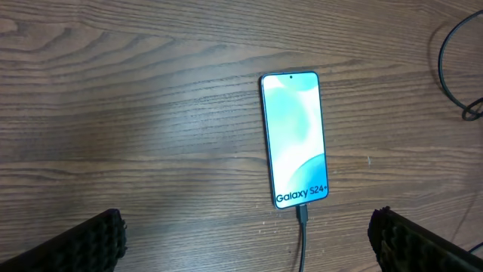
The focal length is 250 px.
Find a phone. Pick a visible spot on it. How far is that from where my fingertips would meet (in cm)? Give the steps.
Where the fingertips would meet: pixel (239, 223), depth ≈ 9.5 cm
Phone: pixel (290, 93), depth ≈ 28.2 cm
Ahead = object depth - fingertip depth = 28.2 - 9.5 = 18.7 cm
Right of the fingertips ≈ 5.7 cm
Down from the fingertips ≈ -8.3 cm
Straight-line distance = √(ahead² + right² + down²) = √(18.7² + 5.7² + (-8.3)²) = 21.2 cm
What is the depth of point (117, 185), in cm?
24.0
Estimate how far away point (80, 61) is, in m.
0.225
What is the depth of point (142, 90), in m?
0.242
